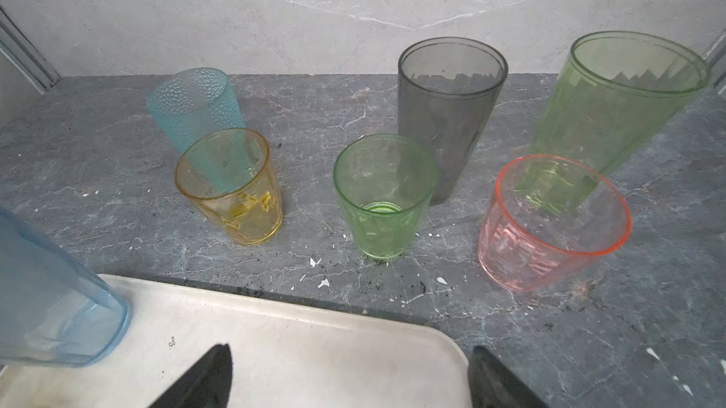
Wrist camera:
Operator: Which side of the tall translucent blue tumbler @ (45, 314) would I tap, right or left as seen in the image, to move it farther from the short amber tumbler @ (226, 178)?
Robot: right
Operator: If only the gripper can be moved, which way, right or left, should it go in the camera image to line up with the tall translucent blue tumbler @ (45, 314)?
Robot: left
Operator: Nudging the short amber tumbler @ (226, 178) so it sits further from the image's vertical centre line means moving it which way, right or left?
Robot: left
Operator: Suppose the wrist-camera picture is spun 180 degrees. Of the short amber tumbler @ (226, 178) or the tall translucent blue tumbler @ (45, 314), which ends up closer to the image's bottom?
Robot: the short amber tumbler
